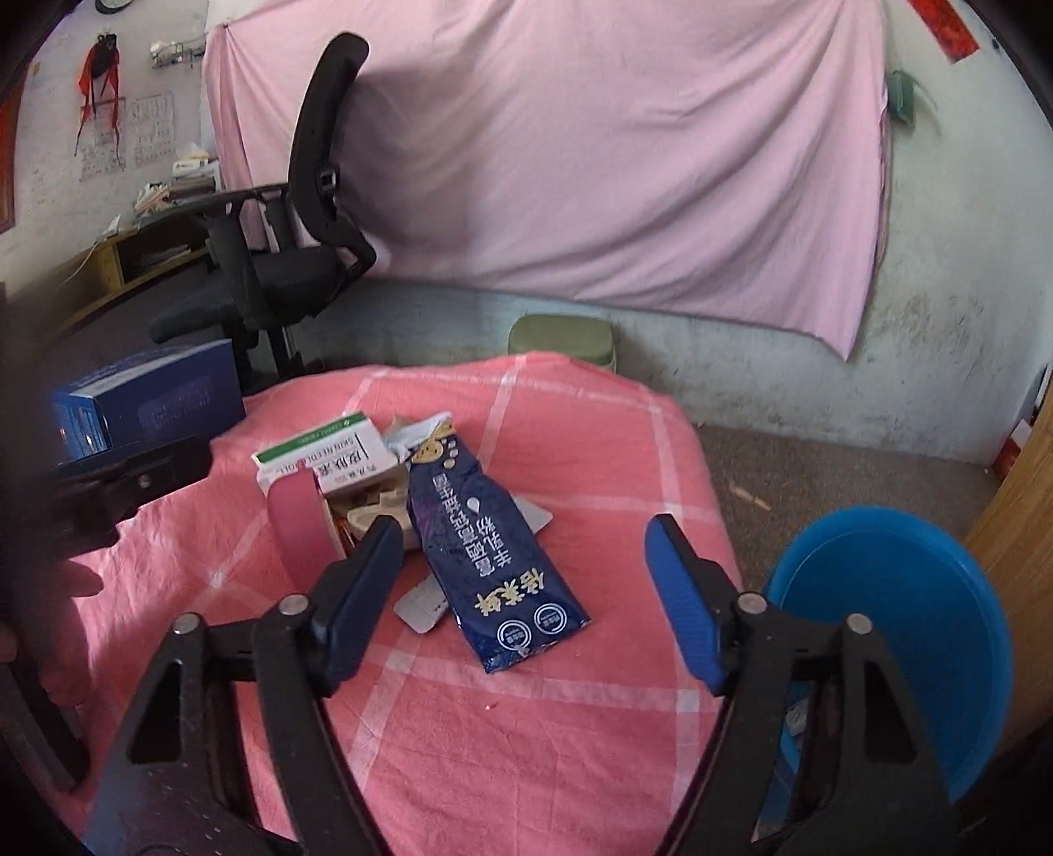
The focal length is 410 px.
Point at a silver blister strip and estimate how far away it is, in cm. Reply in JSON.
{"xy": [422, 603], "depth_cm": 14.9}
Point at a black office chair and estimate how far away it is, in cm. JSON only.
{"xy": [290, 264], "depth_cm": 74.8}
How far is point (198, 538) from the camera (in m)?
0.16
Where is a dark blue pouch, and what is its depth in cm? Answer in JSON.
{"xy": [494, 554], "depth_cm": 14.9}
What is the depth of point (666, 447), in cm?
23.8
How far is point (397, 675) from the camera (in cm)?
11.9
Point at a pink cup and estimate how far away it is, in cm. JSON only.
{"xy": [300, 521], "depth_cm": 12.9}
